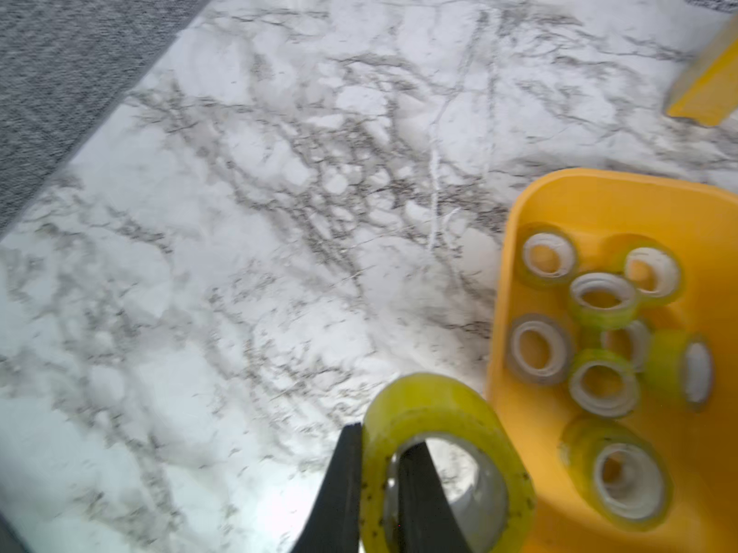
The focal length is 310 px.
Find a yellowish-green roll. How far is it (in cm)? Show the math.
Location: (604, 296)
Endpoints: (602, 329), (605, 272)
Size in the image = √((605 - 602)² + (329 - 272)²) = 57 px
Real size ≈ 4.1 cm
Distance = focal length · real size / size in the image = 310 · 4.1 / 57 = 22.3 cm
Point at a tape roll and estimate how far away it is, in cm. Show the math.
Location: (616, 469)
Endpoints: (589, 504), (643, 440)
Size in the image = √((643 - 589)² + (504 - 440)²) = 84 px
Real size ≈ 4.9 cm
Distance = focal length · real size / size in the image = 310 · 4.9 / 84 = 18.1 cm
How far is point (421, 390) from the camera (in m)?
0.09
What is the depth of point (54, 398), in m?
0.27
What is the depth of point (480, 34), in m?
0.35
